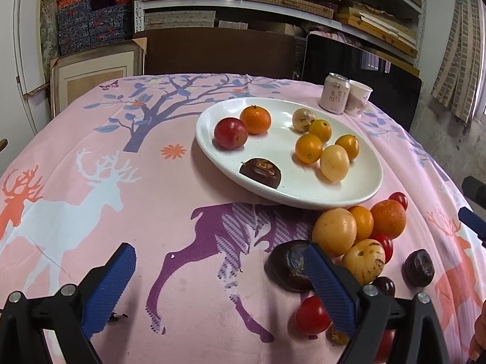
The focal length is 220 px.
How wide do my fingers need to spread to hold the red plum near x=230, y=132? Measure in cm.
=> 4.3 centimeters
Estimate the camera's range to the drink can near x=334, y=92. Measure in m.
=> 0.409 meters
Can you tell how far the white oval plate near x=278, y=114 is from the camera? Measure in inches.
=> 13.9 inches
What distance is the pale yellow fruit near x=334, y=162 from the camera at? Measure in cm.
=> 21.7 centimeters
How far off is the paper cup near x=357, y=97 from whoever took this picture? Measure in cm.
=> 41.2 centimeters
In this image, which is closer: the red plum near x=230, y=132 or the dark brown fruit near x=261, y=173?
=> the dark brown fruit
